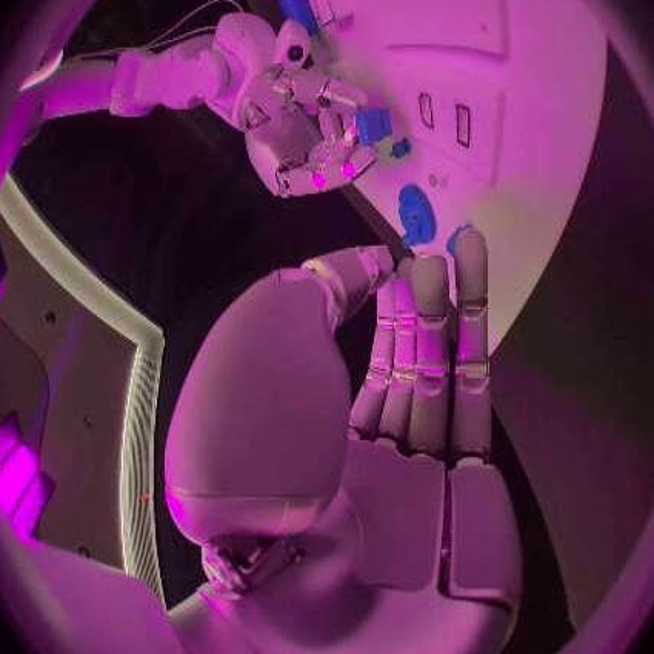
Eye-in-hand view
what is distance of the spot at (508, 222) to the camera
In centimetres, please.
10.5

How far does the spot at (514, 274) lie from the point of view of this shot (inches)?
4.8

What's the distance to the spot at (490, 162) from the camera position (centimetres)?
8.8

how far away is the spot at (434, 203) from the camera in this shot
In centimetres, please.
18.3

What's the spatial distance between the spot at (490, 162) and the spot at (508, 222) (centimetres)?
3.9

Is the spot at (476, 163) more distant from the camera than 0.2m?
Nope.

